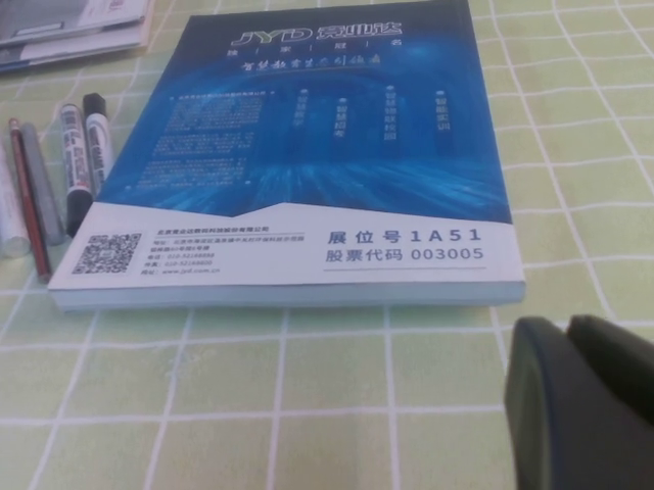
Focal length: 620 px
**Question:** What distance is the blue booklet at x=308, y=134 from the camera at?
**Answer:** 35.4 cm

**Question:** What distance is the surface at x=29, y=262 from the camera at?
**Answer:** 34.6 cm

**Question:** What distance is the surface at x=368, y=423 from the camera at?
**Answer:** 24.9 cm

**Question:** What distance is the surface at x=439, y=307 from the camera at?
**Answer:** 28.7 cm

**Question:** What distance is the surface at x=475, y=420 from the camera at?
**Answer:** 24.4 cm

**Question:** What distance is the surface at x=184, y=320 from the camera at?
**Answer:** 30.1 cm

